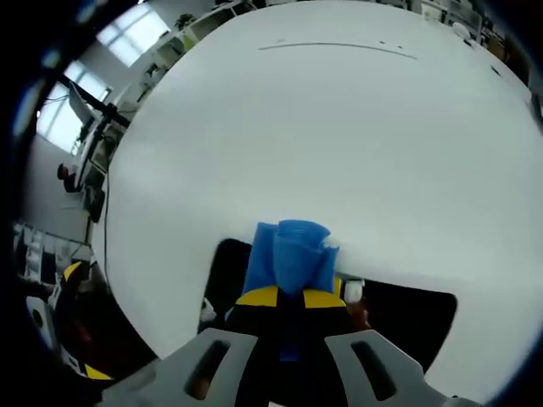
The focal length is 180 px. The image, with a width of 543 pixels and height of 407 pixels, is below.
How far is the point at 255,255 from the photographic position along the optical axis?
12.0 cm

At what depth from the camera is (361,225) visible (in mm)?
131

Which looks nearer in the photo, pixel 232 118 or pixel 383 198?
pixel 383 198

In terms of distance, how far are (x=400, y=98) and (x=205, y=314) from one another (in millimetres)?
317

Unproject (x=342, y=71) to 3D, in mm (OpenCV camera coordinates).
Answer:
(80, -181, 178)

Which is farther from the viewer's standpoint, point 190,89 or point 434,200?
point 190,89

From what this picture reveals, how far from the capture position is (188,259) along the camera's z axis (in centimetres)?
17.0

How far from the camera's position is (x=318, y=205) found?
145 millimetres

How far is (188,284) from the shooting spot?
16.3cm

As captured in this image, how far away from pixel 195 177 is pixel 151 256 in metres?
0.129

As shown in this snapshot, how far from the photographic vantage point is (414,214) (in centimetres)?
11.9

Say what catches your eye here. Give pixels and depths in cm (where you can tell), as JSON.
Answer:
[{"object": "bunched blue cleaning cloth", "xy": [290, 253], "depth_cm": 10.1}, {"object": "white round table", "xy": [339, 136], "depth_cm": 15.5}, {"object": "mirror", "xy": [407, 318]}]

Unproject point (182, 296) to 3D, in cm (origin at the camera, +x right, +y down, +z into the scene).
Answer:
(-11.3, 10.1, 16.2)

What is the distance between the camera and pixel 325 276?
0.104 meters

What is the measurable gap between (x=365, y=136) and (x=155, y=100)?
1.788ft

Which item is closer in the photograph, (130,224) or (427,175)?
(427,175)

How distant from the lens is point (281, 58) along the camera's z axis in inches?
8.71

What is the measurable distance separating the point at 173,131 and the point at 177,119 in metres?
0.029
